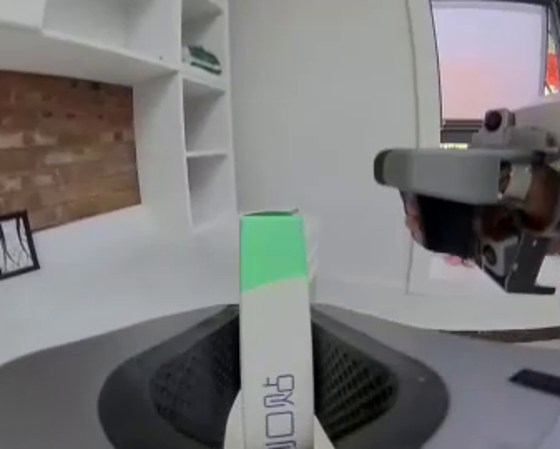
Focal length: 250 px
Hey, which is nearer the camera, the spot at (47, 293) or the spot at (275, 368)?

the spot at (275, 368)

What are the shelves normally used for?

They are normally used for storing or displaying things.

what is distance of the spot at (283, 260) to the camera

3.8 in

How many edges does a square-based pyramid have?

Eight edges.

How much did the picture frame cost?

Can't tell from the photo.

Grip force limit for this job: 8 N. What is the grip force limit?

8 N

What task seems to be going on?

A gripper seems to be holding or moving a green and white box.

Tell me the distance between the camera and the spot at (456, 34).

39.8 in

